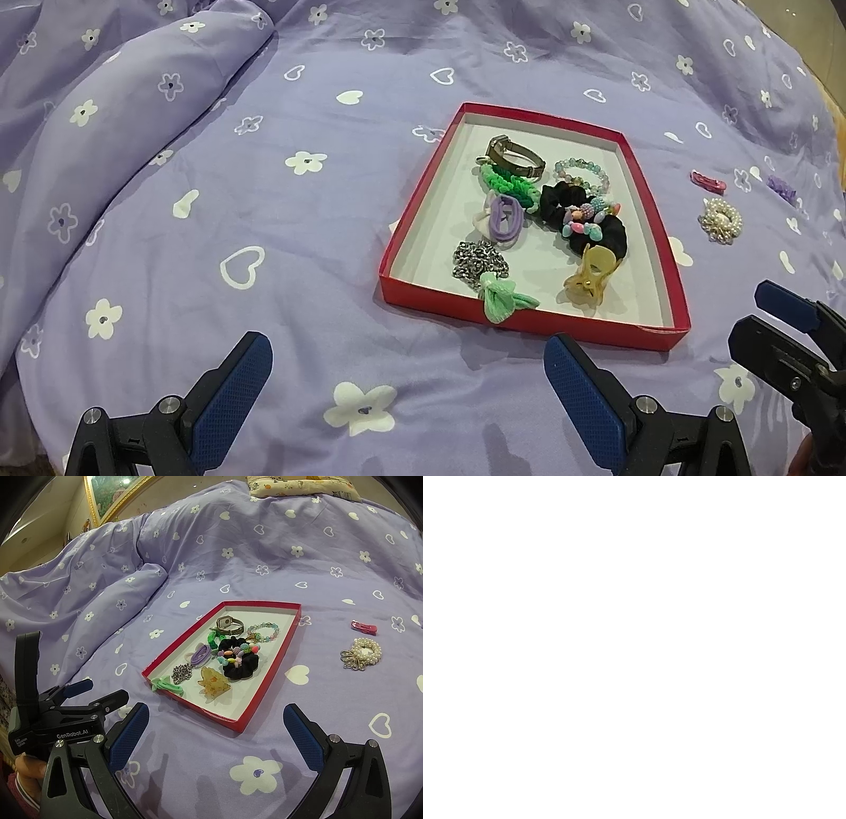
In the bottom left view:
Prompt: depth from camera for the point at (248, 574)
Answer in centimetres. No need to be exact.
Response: Approximately 47 centimetres.

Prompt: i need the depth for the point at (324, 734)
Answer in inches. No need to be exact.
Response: 3 inches.

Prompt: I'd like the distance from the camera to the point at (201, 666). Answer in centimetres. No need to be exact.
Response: Somewhere near 29 centimetres.

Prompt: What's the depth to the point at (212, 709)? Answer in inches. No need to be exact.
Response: It's 8 inches away.

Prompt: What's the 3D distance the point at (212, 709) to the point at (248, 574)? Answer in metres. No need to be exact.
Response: It comes to 0.44 metres.

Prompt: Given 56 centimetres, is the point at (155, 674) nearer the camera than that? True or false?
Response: true

